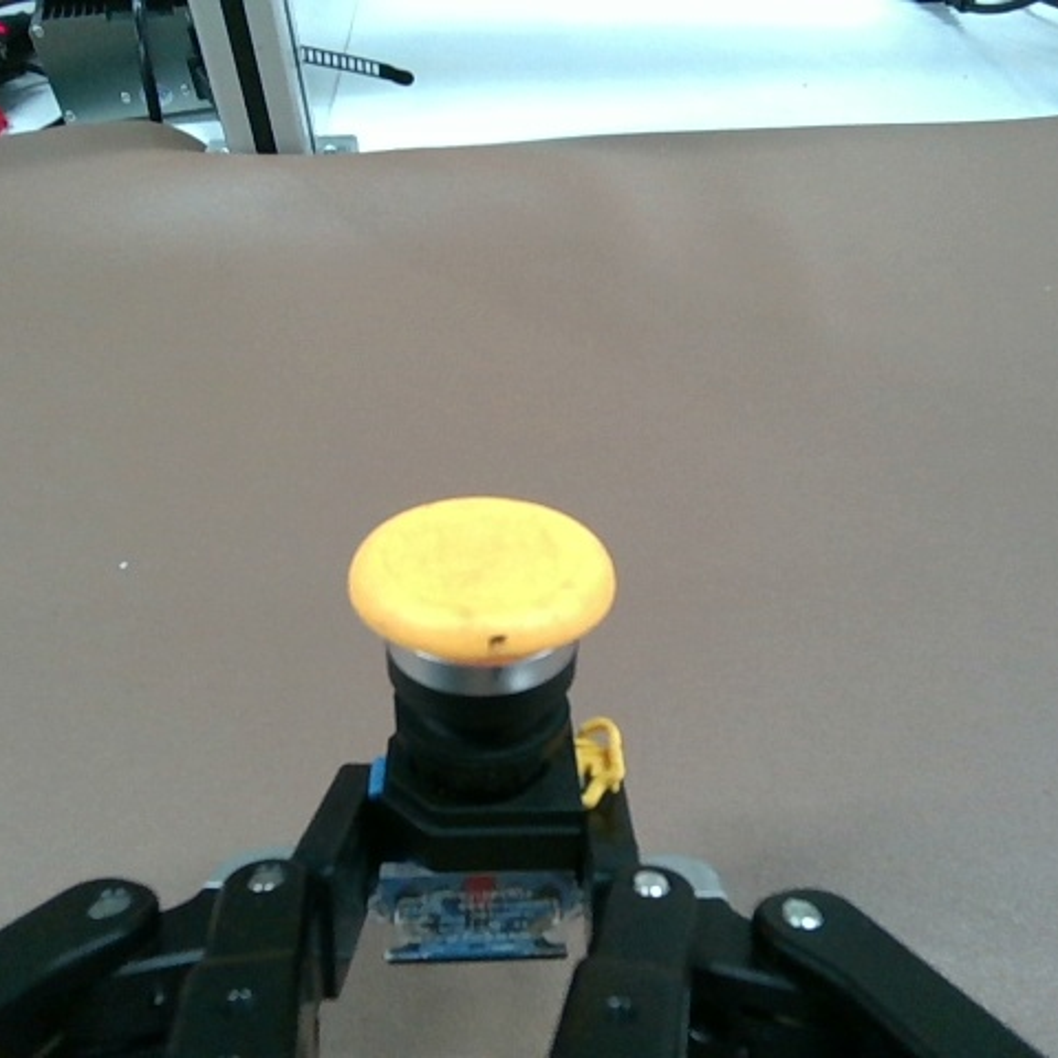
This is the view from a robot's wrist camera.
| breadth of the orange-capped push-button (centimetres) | 3.8 |
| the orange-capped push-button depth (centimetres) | 12.0 |
